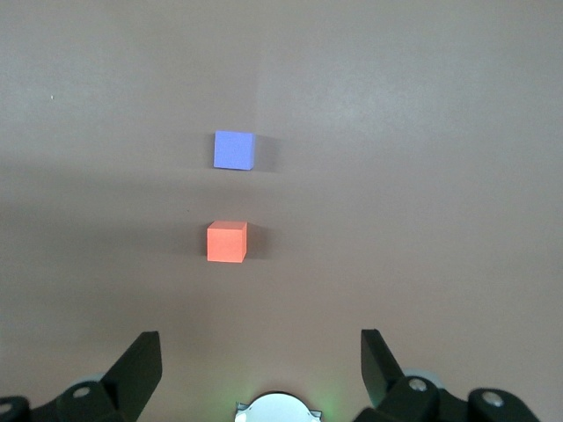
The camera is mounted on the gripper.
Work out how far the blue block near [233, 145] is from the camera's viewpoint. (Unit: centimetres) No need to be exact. 56 centimetres.
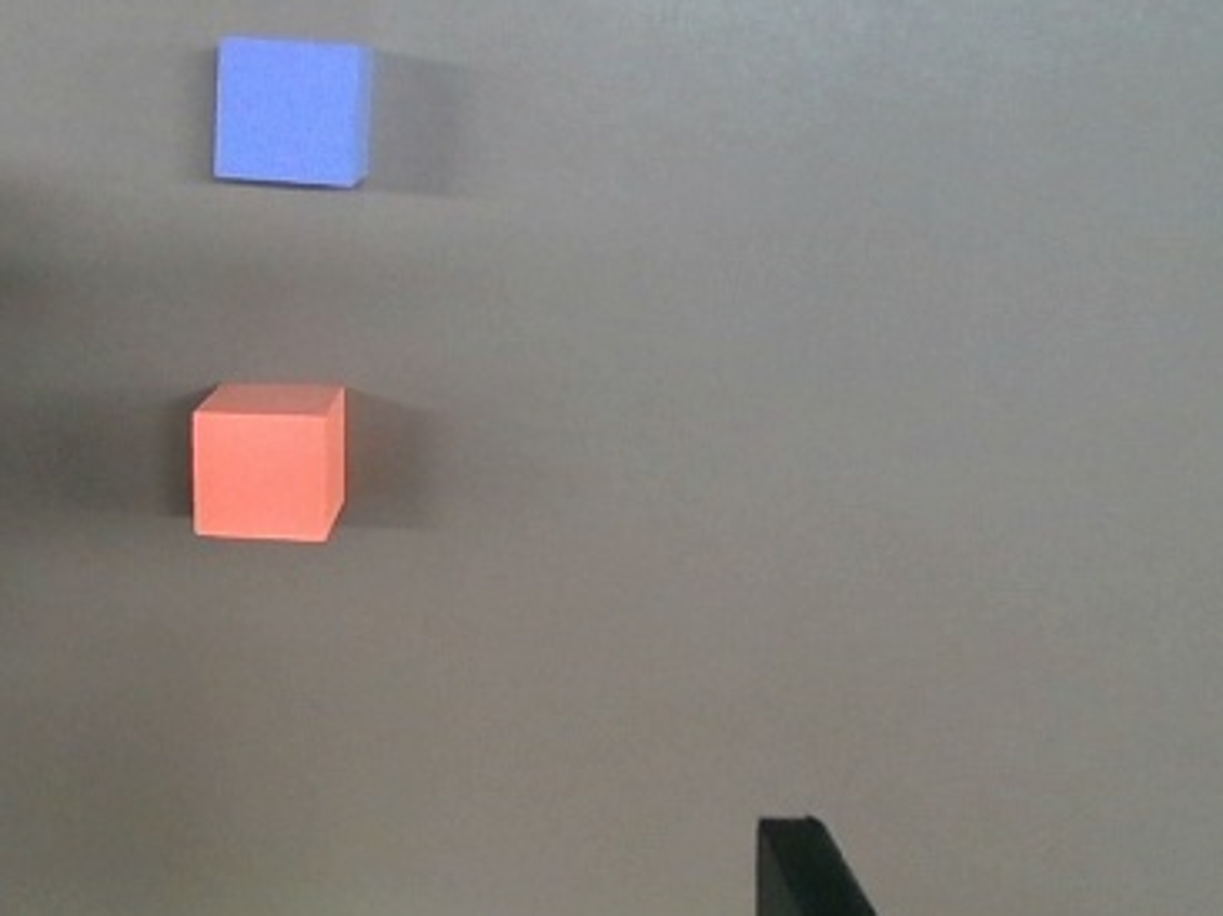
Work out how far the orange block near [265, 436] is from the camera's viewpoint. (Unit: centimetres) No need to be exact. 59 centimetres.
